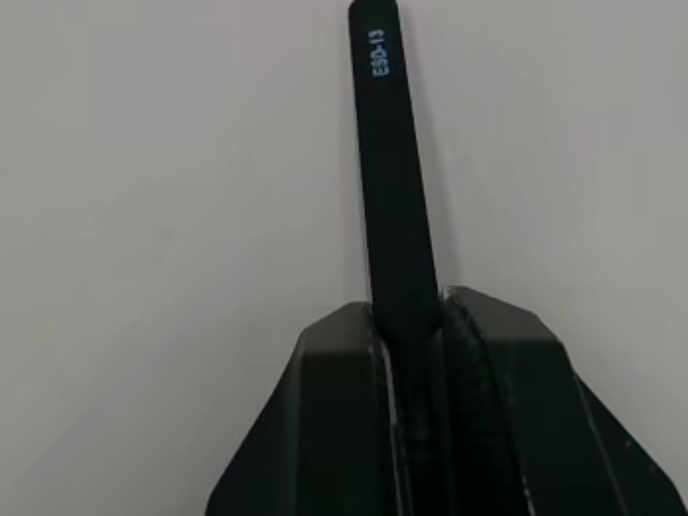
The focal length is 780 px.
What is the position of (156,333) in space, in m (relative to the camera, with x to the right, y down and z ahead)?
(-0.024, 0.010, 0.102)

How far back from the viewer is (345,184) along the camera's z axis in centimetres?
11.6

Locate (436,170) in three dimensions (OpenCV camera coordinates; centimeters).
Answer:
(1.4, -1.3, 11.9)

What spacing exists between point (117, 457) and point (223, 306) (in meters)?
0.02

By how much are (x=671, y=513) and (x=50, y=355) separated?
0.247 feet

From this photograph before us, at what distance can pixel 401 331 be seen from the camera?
10.1 cm

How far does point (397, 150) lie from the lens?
0.394 ft

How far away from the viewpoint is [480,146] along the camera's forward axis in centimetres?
12.1

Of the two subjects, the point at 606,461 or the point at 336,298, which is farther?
the point at 336,298

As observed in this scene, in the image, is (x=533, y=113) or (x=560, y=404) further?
(x=533, y=113)

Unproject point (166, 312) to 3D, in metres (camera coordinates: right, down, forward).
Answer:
(-0.024, 0.007, 0.104)

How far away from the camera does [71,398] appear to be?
0.319 feet

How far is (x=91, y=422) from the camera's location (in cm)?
9.5

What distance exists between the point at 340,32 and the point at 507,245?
0.05 metres

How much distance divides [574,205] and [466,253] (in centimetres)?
1.9

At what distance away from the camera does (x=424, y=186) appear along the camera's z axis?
0.12 meters

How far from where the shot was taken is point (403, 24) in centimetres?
13.7

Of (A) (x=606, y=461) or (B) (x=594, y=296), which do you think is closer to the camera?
(A) (x=606, y=461)

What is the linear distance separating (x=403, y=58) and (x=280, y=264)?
0.05m

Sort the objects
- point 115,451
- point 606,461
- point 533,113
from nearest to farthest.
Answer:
point 606,461
point 115,451
point 533,113

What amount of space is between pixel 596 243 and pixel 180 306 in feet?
0.20

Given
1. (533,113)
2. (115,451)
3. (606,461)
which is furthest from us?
(533,113)

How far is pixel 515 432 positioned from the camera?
2.57 inches
